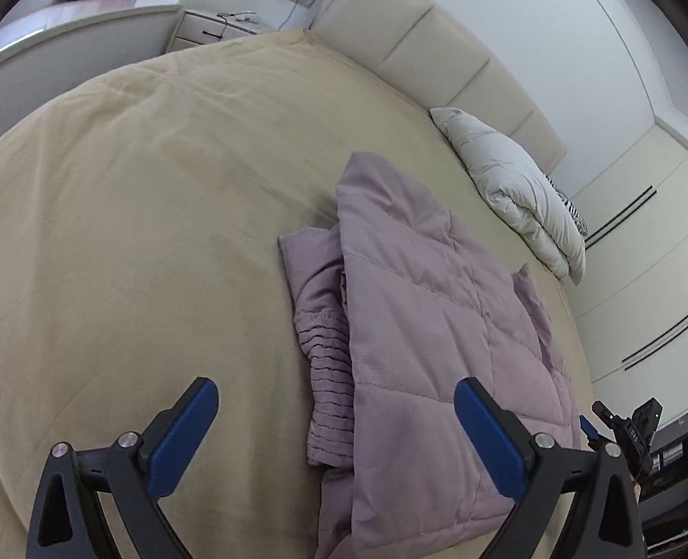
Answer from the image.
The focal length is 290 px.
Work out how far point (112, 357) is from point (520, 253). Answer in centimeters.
98.1
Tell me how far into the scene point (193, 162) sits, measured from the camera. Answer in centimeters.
19.8
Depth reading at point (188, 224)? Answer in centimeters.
16.6
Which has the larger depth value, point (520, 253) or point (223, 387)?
point (520, 253)
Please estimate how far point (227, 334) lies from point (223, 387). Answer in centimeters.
3.0
